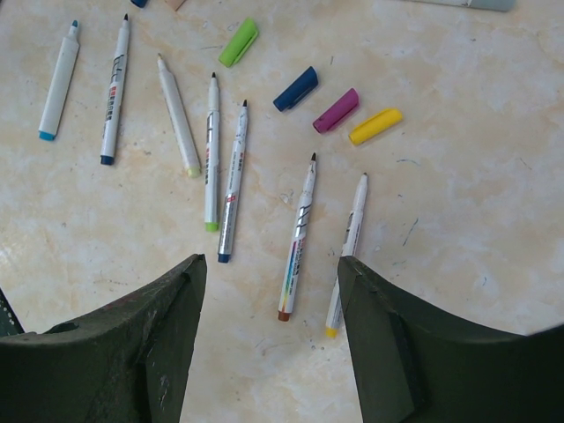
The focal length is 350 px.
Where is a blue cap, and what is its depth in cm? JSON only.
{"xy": [306, 83], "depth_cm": 27.5}
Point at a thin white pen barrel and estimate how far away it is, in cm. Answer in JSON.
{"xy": [69, 48], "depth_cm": 30.6}
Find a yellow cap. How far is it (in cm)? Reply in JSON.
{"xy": [382, 121], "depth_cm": 26.5}
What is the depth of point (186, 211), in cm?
29.4
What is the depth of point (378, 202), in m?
0.27
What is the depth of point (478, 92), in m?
0.27
